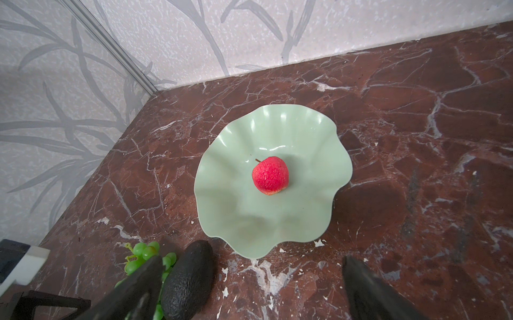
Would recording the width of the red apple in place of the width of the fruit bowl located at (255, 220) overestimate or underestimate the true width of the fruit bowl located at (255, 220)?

Underestimate

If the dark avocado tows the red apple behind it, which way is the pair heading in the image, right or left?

Left

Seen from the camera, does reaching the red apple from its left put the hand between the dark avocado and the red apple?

Yes

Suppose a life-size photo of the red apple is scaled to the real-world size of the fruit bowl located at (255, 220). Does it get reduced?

No

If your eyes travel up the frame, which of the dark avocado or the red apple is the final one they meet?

The red apple

